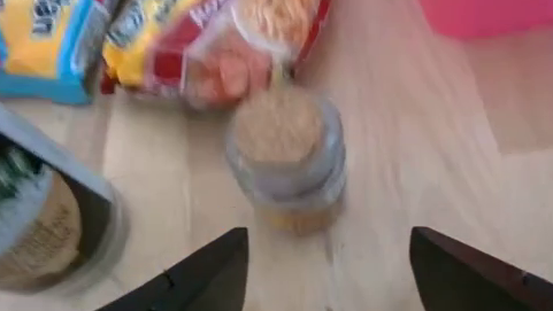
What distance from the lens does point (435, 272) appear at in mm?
88

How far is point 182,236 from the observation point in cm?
17.4

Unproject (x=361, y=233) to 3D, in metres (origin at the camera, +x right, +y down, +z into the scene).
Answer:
(0.037, 0.034, 0.158)

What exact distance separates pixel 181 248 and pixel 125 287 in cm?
2.9

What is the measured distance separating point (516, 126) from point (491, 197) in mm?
39

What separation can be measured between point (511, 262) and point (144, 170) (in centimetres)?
17.2

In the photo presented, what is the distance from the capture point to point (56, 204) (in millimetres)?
137

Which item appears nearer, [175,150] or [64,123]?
[175,150]

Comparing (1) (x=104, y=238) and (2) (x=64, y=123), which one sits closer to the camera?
(1) (x=104, y=238)

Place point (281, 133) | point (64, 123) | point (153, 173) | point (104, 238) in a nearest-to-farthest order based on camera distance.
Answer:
1. point (281, 133)
2. point (104, 238)
3. point (153, 173)
4. point (64, 123)

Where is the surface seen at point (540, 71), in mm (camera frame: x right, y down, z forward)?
(128, -41, 177)

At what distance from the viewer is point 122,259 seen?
173 millimetres

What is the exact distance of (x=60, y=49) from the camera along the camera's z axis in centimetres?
21.0

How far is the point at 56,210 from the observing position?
138mm

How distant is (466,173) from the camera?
0.528 feet

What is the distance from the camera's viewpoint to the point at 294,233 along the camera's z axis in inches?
6.38

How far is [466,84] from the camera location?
181 millimetres

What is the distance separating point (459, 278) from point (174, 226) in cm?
13.2

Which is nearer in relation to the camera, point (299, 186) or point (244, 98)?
point (299, 186)

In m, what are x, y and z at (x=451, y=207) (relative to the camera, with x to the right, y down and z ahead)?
(0.075, 0.022, 0.155)

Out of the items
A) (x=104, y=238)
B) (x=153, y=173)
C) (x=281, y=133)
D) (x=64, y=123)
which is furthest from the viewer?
(x=64, y=123)

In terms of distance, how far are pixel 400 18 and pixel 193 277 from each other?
0.191 meters

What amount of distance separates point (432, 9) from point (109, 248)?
20.7cm
